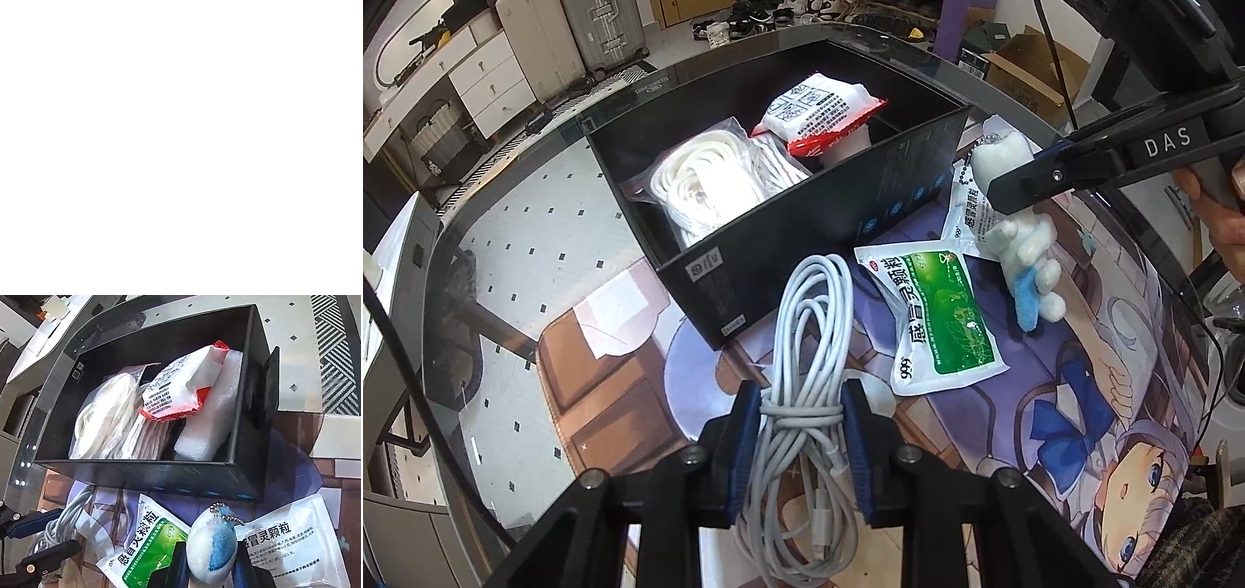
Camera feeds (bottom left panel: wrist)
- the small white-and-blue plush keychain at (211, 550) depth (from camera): 9 centimetres
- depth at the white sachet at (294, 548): 13 centimetres
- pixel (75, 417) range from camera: 23 centimetres
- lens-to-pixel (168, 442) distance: 20 centimetres
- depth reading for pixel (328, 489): 14 centimetres
